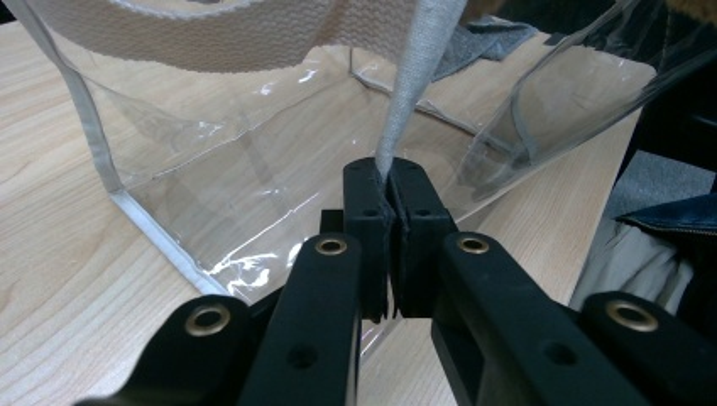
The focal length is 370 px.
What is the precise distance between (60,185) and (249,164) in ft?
0.426

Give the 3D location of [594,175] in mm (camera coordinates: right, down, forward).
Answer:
(198, -24, 307)

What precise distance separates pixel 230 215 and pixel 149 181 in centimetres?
7.0

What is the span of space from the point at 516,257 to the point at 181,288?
0.211m

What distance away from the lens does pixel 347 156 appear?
0.979 feet

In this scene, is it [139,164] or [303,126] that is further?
[303,126]

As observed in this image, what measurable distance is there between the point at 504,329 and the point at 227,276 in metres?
0.196

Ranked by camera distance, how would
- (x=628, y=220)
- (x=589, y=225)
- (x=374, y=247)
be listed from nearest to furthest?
(x=374, y=247), (x=589, y=225), (x=628, y=220)

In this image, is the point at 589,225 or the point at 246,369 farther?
the point at 589,225

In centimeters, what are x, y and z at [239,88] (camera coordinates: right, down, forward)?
(-11.4, -10.9, 35.0)

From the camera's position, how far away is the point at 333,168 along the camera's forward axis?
0.288 metres

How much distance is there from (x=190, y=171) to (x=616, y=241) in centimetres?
38.2

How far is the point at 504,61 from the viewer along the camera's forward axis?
0.425 metres

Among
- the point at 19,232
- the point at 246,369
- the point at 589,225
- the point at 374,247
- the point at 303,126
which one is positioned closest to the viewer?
the point at 246,369

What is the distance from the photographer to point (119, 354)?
18.6cm

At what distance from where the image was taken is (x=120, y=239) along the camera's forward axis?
231 millimetres

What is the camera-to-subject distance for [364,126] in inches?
12.85

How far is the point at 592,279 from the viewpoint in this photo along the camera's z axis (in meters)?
0.319

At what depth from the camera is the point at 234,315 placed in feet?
0.197

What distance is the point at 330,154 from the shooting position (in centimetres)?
29.7

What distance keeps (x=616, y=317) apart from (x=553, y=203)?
24.9 centimetres

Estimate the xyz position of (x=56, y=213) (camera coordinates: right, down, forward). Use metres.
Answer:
(-0.199, 0.007, 0.240)

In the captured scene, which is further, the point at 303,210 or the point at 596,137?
the point at 596,137
